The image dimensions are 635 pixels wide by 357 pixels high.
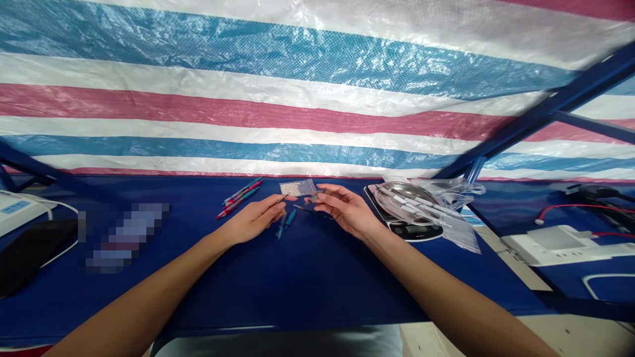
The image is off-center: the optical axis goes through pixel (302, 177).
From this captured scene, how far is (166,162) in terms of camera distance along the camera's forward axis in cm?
44.8

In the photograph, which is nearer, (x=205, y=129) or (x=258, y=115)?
(x=258, y=115)

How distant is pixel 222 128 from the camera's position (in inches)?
14.40

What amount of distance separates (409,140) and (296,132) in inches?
11.38

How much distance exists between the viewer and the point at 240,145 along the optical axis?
0.42m

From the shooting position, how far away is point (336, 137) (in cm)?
40.1

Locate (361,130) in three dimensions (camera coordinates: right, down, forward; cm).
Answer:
(13.9, -14.8, 36.6)

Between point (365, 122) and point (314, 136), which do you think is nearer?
point (365, 122)

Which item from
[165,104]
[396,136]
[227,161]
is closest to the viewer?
[165,104]

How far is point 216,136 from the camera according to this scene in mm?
388

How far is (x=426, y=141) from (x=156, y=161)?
0.73 meters

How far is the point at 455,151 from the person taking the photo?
397mm

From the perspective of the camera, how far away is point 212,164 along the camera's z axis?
465mm

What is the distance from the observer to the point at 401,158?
433mm

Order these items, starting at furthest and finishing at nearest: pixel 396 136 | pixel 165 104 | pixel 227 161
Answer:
pixel 227 161 > pixel 396 136 > pixel 165 104

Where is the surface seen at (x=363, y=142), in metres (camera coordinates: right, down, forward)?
(0.164, -0.128, 0.414)

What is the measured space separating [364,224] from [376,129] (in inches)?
11.27

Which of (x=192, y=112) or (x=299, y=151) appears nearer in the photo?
(x=192, y=112)

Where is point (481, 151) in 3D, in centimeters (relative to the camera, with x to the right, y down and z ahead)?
(45.5, -9.1, 39.3)

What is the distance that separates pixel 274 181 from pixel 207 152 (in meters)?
0.22

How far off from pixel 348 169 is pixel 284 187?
209mm

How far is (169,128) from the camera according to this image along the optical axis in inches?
14.57

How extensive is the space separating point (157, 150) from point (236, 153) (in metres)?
0.21
